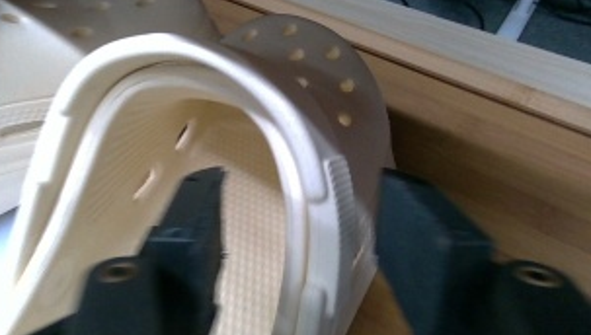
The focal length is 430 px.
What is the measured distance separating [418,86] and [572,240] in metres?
0.121

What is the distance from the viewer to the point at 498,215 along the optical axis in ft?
0.710

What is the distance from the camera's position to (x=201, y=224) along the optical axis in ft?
0.269

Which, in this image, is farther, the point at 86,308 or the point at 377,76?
the point at 377,76

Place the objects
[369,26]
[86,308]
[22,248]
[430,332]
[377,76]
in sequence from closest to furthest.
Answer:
1. [86,308]
2. [430,332]
3. [22,248]
4. [377,76]
5. [369,26]

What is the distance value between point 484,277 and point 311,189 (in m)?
0.038

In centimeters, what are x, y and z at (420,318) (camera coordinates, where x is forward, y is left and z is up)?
(8.6, -2.5, -3.0)

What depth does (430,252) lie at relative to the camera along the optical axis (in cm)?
8.3

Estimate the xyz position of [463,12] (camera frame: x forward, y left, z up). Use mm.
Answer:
(1738, -659, 615)

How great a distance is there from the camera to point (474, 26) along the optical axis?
1675mm

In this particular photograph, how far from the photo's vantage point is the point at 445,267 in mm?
79

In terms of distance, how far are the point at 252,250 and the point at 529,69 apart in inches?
10.61

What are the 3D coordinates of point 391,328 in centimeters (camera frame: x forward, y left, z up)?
(17.8, -3.9, -6.6)

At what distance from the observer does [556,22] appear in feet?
5.678

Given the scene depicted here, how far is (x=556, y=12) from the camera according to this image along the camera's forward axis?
1.776m

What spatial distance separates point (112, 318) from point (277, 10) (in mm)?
303

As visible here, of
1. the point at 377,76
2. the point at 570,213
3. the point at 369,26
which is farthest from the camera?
the point at 369,26

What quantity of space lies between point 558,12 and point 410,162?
75.85 inches

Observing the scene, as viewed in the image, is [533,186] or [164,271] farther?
[533,186]

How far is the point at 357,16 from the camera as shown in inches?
14.32

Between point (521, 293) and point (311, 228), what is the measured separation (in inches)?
1.63

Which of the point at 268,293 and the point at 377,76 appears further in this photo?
the point at 377,76

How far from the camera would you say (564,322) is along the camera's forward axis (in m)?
0.065
